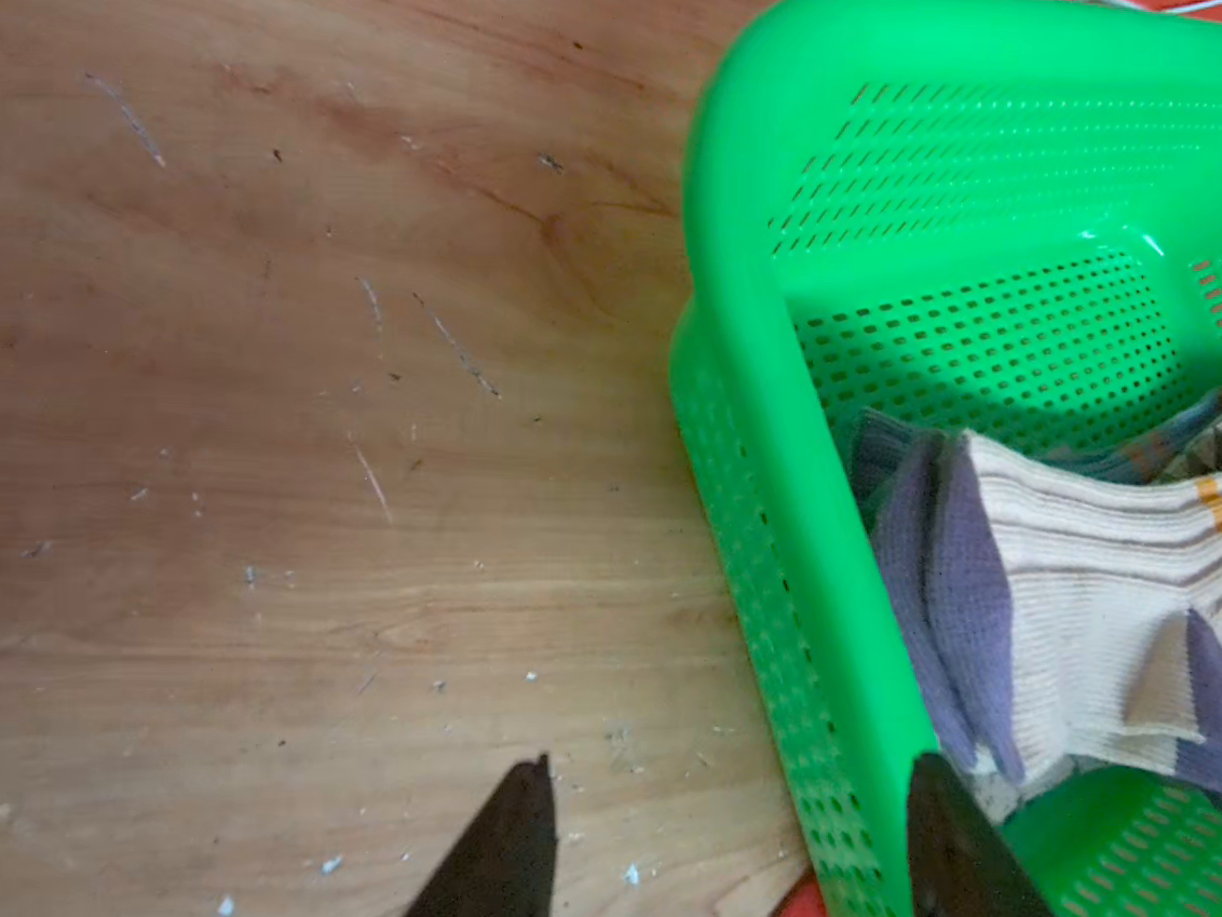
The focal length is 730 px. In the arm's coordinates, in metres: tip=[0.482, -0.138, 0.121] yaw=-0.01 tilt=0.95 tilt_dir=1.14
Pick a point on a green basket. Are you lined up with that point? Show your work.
Green basket: at (1029, 211)
Where the gripper would land if lowered straight down: (519, 745)
Gap right in the picture ≈ 0.181 m
Gap up in the picture ≈ 0.180 m
Picture right, in the arm's axes = (cos(yaw), sin(yaw)) = (cos(-0.01), sin(-0.01)) = (1.000, -0.010)
Picture up, in the arm's axes = (-sin(yaw), cos(yaw)) = (0.010, 1.000)
Move = gap right × picture right + gap up × picture up = 0.181 × (1.000, -0.010) + 0.180 × (0.010, 1.000) = (0.183, 0.178) m
Target = tip + move = (0.482, -0.138) + (0.183, 0.178) = (0.665, 0.040) m
Length of the move = √(0.183² + 0.178²) = 0.255 m
Lined up (within 0.02 m)? 0.255 ≥ 0.02, so no
